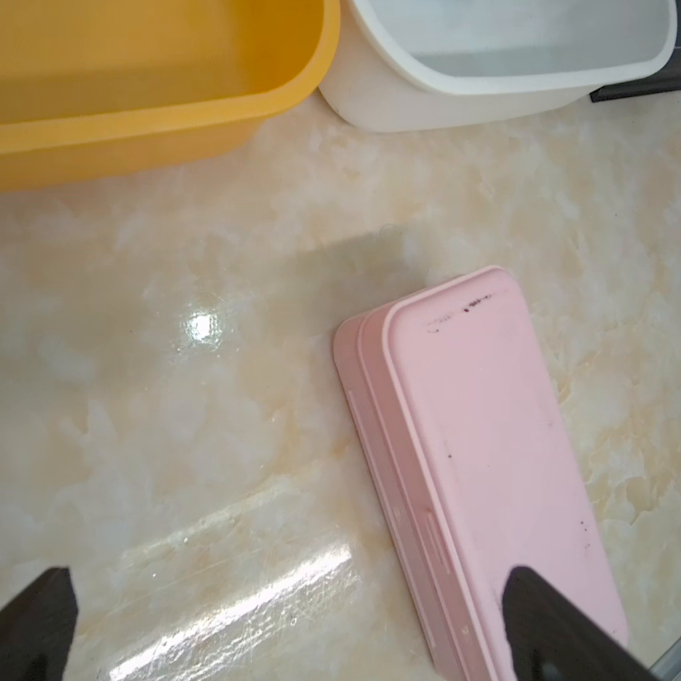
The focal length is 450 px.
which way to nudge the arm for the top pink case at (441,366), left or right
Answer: right
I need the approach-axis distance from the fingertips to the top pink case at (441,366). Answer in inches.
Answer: 4.3
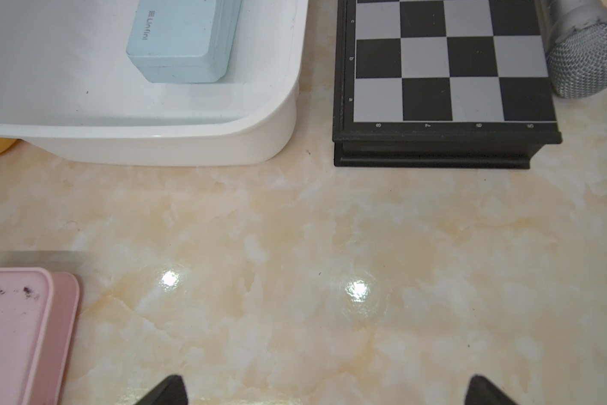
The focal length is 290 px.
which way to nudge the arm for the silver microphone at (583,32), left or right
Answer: right
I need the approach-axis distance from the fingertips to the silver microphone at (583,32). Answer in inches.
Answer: 7.6
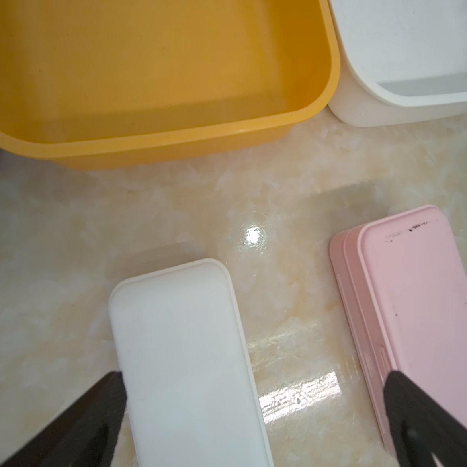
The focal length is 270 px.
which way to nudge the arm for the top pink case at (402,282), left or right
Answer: right
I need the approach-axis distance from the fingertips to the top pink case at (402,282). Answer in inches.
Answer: 4.2
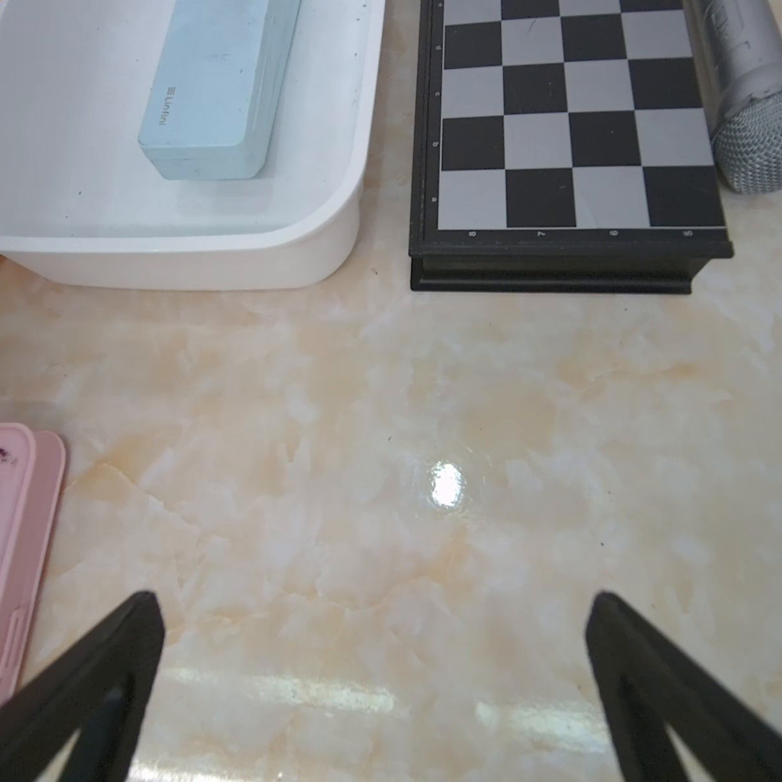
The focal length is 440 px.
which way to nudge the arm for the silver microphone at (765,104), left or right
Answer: right
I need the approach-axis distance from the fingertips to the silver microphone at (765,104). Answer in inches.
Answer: 8.1
